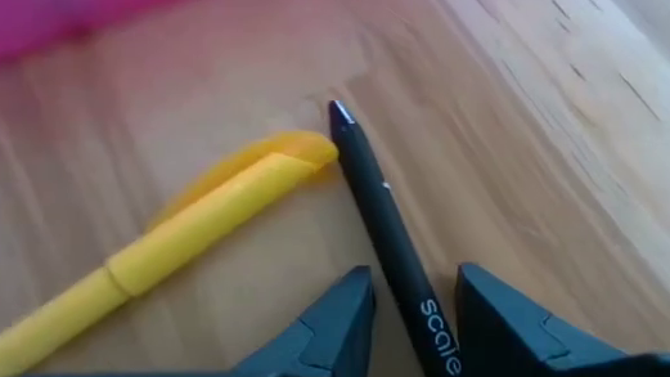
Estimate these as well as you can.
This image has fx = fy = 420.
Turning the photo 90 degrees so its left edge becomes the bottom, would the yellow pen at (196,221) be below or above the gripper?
below
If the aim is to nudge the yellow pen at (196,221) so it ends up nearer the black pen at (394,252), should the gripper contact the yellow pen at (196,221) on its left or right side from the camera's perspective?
left
